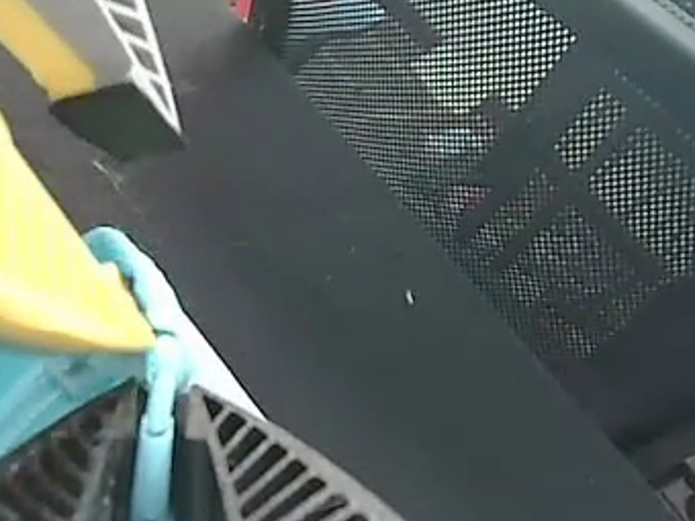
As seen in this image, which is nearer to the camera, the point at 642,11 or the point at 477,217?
the point at 642,11

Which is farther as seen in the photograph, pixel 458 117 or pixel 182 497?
pixel 458 117

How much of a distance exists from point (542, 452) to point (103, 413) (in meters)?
0.401

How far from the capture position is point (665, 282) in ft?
1.714

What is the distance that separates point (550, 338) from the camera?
0.581 m

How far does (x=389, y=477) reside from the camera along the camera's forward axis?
42.6 centimetres

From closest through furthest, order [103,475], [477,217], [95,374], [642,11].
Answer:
[103,475]
[95,374]
[642,11]
[477,217]

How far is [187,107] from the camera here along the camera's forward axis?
0.535 m

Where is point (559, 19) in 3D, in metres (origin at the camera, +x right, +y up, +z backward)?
(0.105, 0.121, -0.483)

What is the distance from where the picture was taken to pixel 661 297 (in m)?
0.528

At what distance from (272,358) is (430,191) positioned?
0.660 feet

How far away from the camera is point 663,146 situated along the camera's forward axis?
48.2 centimetres

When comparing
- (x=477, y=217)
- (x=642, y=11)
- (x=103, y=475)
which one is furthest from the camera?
(x=477, y=217)

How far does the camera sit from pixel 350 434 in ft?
1.415

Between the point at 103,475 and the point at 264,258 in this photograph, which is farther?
the point at 264,258

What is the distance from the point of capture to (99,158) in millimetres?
467

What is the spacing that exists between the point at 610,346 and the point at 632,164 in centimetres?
11.6

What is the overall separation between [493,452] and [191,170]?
0.214 m

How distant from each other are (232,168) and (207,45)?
11.3cm

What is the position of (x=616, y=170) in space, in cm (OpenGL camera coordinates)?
(13.9, 4.7, -50.8)

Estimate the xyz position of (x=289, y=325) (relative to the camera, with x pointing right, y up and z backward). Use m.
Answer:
(-0.029, -0.032, -0.458)

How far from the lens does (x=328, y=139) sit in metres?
0.584

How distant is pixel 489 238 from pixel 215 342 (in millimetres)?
220
